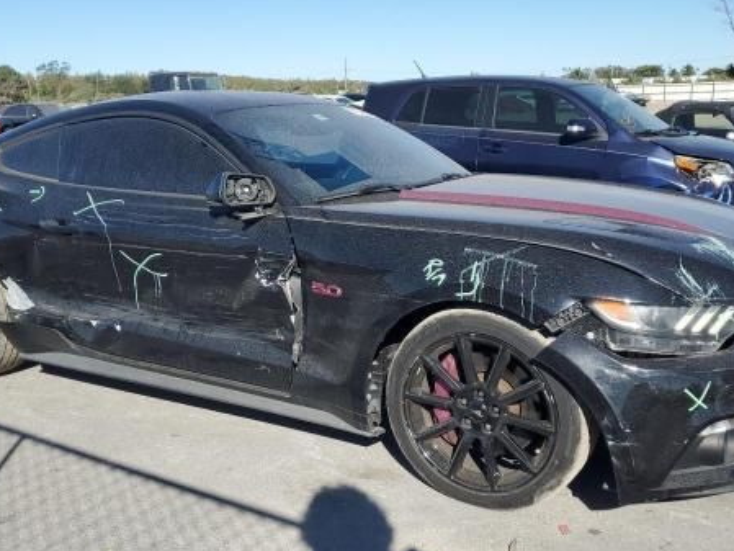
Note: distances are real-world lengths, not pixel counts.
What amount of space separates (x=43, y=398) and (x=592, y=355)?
300 centimetres

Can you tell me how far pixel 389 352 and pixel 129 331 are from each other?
4.41ft

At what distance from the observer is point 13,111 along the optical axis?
2719 centimetres

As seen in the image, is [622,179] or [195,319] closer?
[195,319]

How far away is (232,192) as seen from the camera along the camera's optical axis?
3.30 metres

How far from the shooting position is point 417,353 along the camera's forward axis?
10.3 ft

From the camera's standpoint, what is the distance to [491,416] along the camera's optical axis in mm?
3042

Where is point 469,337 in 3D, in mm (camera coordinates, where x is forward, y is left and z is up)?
(3018, -376, -228)

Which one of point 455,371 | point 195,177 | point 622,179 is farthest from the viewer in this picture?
point 622,179

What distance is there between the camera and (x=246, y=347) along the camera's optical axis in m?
3.52

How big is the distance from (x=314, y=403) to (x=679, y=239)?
1550mm

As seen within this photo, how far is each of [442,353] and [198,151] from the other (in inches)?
58.5

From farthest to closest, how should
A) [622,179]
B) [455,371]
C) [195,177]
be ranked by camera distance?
[622,179] → [195,177] → [455,371]

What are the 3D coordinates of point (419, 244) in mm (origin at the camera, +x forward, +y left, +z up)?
(3107, -196, 116)

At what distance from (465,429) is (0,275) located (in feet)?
8.75

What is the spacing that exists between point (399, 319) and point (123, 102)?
6.39 feet

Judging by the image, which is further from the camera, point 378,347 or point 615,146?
point 615,146

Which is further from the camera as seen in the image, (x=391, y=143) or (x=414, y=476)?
(x=391, y=143)

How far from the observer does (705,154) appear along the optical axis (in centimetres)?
790

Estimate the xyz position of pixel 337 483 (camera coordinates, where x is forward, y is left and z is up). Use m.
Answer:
(3.39, 0.12, -0.86)

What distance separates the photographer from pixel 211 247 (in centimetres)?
353

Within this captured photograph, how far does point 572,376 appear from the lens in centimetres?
280

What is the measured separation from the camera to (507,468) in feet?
10.2
